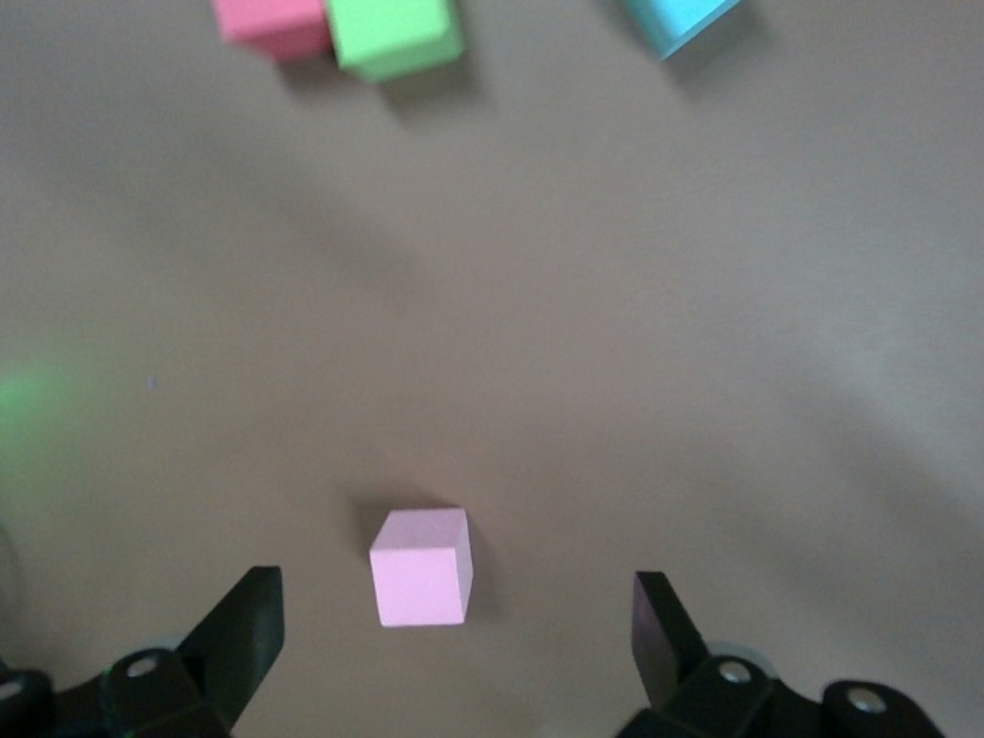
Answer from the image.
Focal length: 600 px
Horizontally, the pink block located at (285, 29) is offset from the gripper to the left.
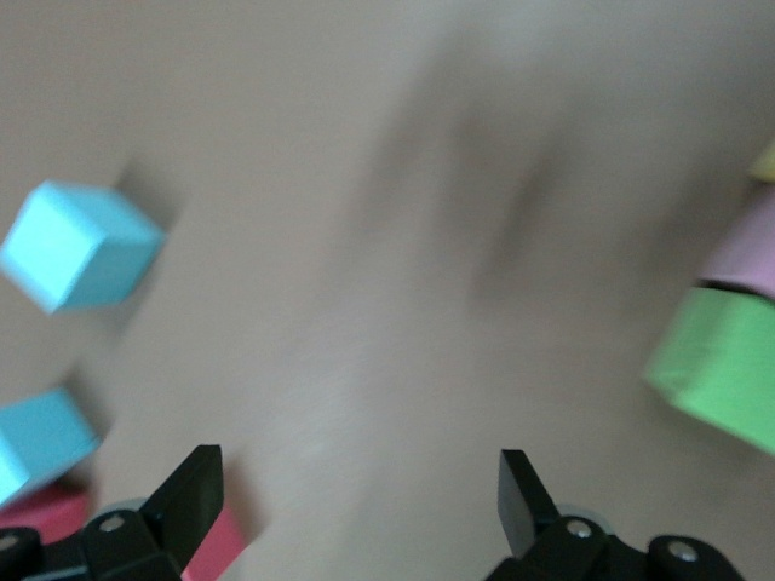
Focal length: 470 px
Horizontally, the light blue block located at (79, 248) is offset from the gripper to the left.
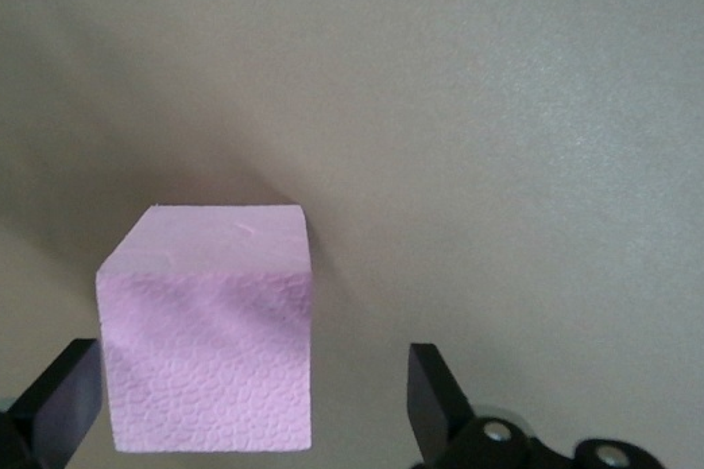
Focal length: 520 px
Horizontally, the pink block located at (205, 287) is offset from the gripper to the left.
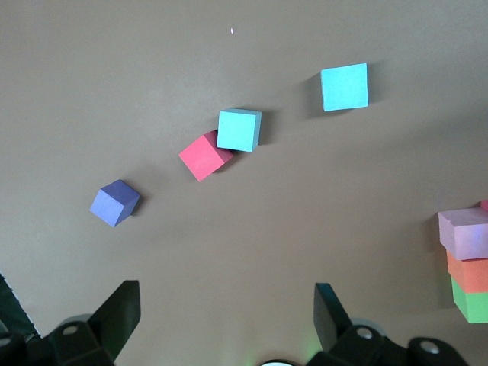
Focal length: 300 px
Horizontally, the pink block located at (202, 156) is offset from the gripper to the left.
